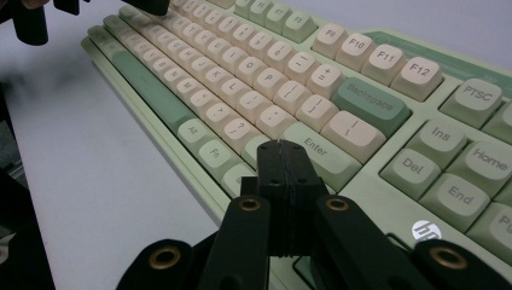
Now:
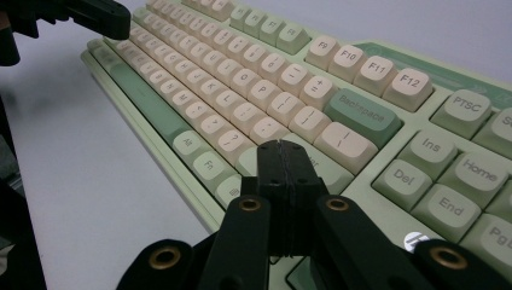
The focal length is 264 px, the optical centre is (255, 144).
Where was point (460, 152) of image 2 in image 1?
[470, 142]
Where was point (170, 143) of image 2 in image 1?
[175, 131]
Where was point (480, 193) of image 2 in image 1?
[489, 182]
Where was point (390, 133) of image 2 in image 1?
[399, 122]
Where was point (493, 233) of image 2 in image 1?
[502, 222]
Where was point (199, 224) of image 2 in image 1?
[205, 213]
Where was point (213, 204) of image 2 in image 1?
[219, 193]
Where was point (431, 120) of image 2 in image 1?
[440, 109]
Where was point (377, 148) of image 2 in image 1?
[385, 137]
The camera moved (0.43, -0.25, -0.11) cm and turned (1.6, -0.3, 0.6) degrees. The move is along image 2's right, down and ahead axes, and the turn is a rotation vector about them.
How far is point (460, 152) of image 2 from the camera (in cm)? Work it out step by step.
Same point in image 1: (470, 142)
Lens distortion: small
Without the rotation = (470, 142) rotated by (-1.6, 0.3, -0.6) degrees = (472, 147)
Parallax in x = 472 − 460 = 12 px
Pixels from centre = 472 − 255 = 217 px
Depth = (focal length × move right − pixels from centre × move ahead) / parallax = (264 × 0.43 − 217 × (-0.11)) / 12 = (113.52 − (-23.87)) / 12 = 137.39 / 12 = 11.4 cm
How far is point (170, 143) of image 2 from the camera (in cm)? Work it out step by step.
Same point in image 1: (175, 131)
Lens distortion: small
Without the rotation = (175, 131) rotated by (-1.6, 0.3, -0.6) degrees = (176, 139)
Parallax in x = 176 − 170 = 6 px, too small to triangulate
Depth by eye ≈ 16.5 cm
